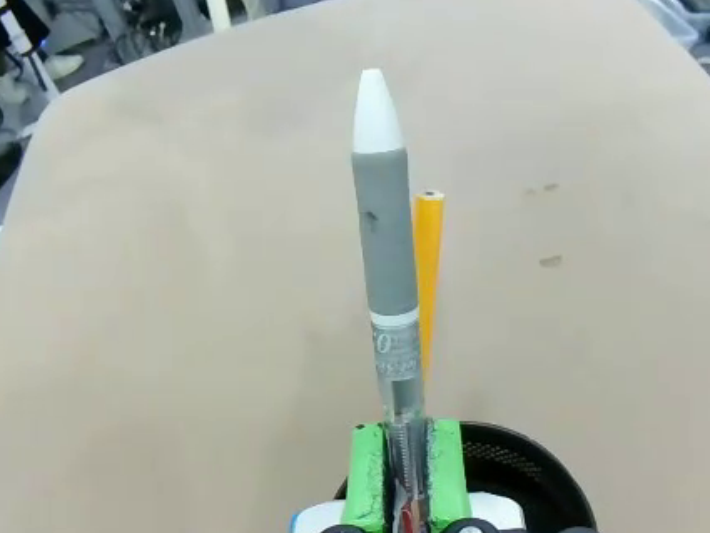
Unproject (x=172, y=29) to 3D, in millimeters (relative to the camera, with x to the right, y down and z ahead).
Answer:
(-667, -871, 2043)

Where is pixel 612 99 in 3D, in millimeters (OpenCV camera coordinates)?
(181, -124, 399)

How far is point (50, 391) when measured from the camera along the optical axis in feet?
1.128

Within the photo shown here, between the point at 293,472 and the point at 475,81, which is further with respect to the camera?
the point at 475,81

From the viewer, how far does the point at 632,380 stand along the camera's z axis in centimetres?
27.3

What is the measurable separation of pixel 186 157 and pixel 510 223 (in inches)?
9.84

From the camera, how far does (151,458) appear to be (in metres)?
0.302

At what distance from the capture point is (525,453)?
172 millimetres

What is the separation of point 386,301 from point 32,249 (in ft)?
1.357

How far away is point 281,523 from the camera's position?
0.878 ft

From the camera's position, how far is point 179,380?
1.079 ft

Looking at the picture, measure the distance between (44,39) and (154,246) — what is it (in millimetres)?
2248

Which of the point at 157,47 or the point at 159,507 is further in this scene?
the point at 157,47

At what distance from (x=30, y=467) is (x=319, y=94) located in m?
0.335

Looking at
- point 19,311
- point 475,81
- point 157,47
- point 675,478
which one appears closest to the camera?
point 675,478

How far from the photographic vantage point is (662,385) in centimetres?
26.8

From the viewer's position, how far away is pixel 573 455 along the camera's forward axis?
0.846 ft

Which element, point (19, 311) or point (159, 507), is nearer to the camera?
point (159, 507)

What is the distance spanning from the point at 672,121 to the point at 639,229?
11.0cm

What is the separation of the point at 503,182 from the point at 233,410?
21.0 centimetres

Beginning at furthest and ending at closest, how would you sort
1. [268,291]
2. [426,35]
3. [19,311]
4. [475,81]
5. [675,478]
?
[426,35] → [475,81] → [19,311] → [268,291] → [675,478]

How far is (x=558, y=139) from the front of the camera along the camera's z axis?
1.255 ft

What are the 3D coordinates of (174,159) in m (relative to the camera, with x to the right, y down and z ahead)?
(-0.139, -0.084, 0.453)
